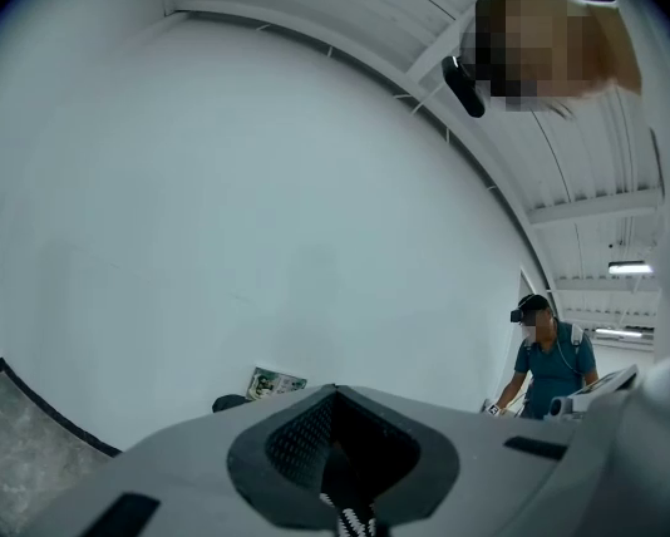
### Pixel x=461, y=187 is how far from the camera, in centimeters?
136 centimeters

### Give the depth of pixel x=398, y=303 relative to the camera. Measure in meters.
0.94 meters

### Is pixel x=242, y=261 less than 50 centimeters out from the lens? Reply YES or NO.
NO

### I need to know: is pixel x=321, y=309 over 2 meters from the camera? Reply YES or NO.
NO

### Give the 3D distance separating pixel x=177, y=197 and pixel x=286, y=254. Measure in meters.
0.50 meters

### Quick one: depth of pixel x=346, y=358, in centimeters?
78 centimeters

